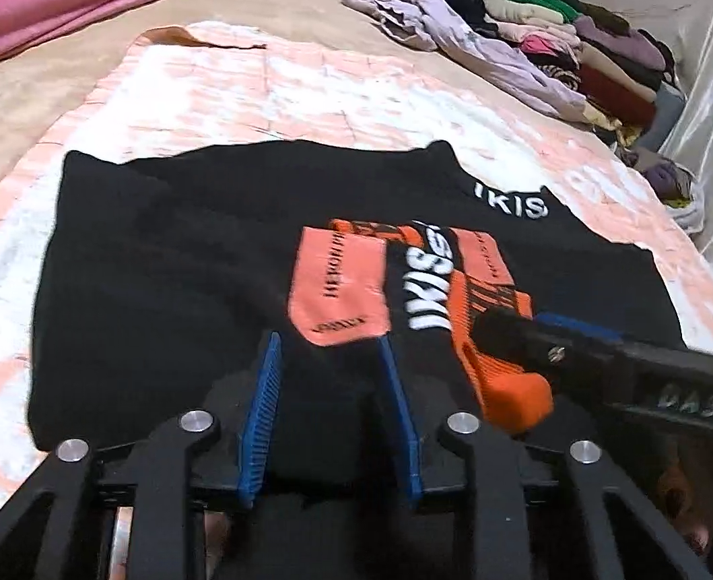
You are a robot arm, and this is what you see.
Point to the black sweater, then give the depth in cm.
<172, 283>, 15.8 cm
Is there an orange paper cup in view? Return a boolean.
False
